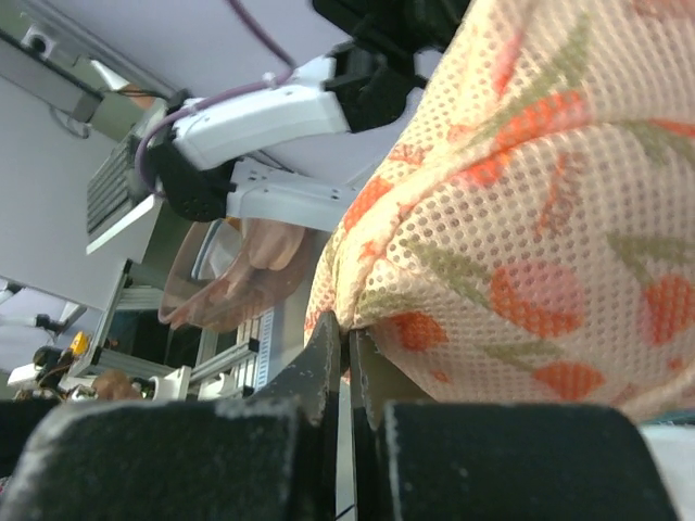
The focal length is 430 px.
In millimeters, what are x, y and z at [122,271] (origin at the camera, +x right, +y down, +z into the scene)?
(-982, 29, 1807)

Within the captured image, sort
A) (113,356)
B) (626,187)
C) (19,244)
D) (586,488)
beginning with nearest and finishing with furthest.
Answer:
(586,488), (626,187), (19,244), (113,356)

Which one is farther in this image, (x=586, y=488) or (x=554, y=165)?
(x=554, y=165)

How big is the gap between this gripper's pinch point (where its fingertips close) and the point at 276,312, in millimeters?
776

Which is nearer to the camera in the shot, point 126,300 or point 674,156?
point 674,156

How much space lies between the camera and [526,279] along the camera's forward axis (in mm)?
118

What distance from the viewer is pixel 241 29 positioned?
66.6cm

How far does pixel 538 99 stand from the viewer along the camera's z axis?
115mm

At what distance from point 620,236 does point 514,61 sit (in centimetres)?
5.7

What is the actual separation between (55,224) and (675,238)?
194.5cm

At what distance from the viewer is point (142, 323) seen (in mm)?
2169

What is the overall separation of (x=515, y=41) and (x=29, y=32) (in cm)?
75.1

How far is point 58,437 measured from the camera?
3.3 centimetres

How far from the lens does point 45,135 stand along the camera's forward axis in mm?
1593

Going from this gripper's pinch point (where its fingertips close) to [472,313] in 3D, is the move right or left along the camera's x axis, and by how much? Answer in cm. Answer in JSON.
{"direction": "right", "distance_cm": 3.6}

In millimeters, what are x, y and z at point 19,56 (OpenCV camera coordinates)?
(-472, -295, 597)

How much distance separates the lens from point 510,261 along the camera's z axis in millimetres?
118

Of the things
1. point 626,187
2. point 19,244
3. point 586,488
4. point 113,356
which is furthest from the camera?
point 113,356

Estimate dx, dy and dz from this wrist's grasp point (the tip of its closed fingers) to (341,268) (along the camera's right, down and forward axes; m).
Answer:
(-0.001, -0.018, -0.020)

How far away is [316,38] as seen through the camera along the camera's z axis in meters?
0.685

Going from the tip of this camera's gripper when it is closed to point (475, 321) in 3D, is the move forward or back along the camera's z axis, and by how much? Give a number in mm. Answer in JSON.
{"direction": "back", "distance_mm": 28}

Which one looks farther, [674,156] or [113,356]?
[113,356]

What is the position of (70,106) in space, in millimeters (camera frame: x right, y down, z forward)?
(-443, -249, 660)

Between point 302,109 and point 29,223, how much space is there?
1.629 metres

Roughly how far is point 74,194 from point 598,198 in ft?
6.409

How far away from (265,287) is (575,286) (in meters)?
0.781

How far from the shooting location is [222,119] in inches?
16.25
